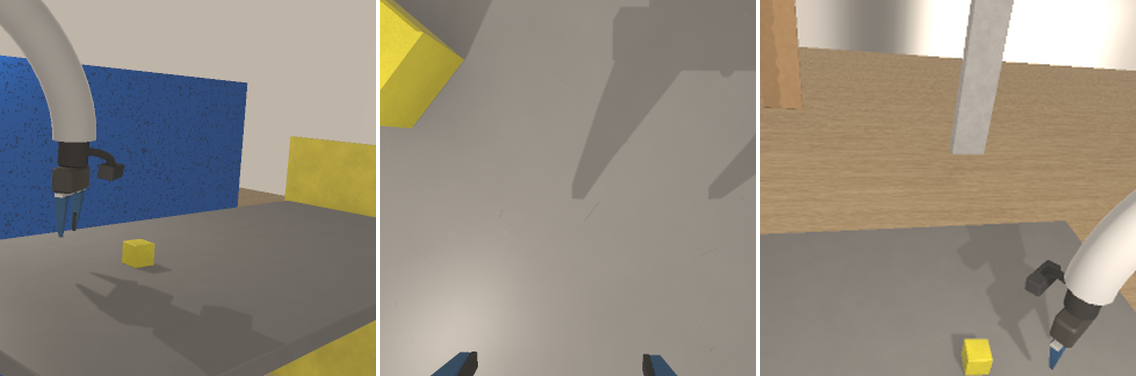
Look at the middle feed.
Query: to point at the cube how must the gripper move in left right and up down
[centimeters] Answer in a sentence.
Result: Move the gripper 6.1 centimetres to the left and 10.1 centimetres up.
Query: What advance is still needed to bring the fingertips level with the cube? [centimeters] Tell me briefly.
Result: About 1.8 centimetres, forward only.
